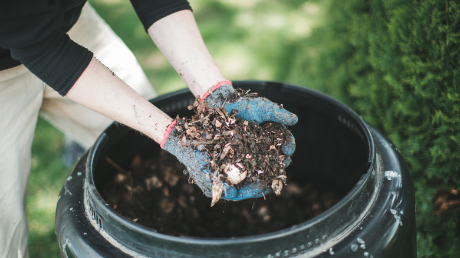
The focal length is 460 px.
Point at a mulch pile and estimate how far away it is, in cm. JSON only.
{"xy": [236, 147], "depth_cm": 94.0}
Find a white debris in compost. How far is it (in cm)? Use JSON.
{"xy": [216, 189], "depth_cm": 90.2}
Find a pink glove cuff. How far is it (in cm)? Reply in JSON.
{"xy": [214, 88], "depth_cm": 106.0}
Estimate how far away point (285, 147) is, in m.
0.977
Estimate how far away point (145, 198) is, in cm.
122.3
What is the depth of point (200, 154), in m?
0.949
